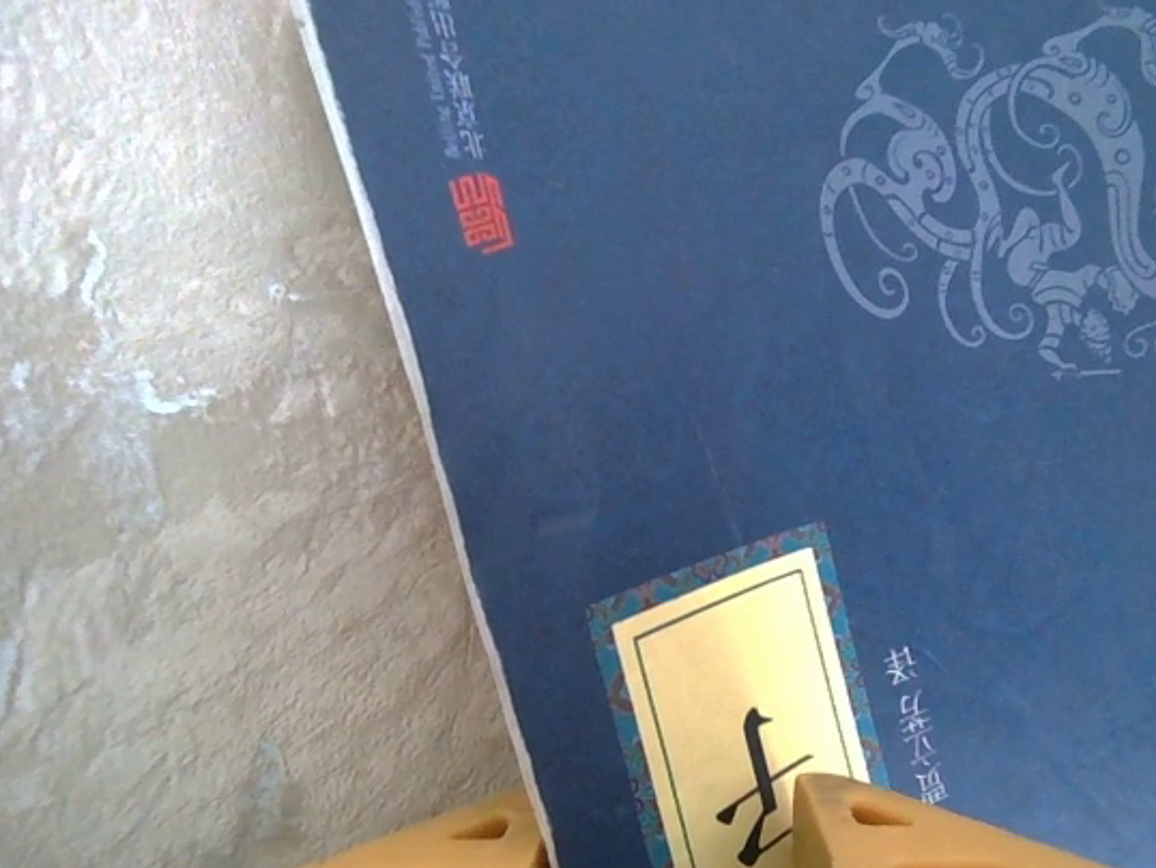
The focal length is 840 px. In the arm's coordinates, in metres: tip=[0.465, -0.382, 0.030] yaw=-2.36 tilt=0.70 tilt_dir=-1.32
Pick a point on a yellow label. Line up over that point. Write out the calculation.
Yellow label: at (742, 710)
Where the gripper would land: (675, 815)
Error right in the image ≈ 0.002 m
Error up in the image ≈ 0.013 m
Image right, in the arm's axes = (cos(yaw), sin(yaw)) = (cos(-2.36), sin(-2.36)) = (-0.710, -0.704)
Image up, in the arm's axes = (-sin(yaw), cos(yaw)) = (0.704, -0.710)
Move = error right × image right + error up × image up = 0.002 × (-0.710, -0.704) + 0.013 × (0.704, -0.710) = (0.008, -0.011) m
New position = tip + move = (0.465, -0.382) + (0.008, -0.011) = (0.473, -0.393) m
Distance to move = √(0.008² + (-0.011)²) = 0.014 m
Already lined up (within 0.02 m)? 0.014 < 0.02, so yes
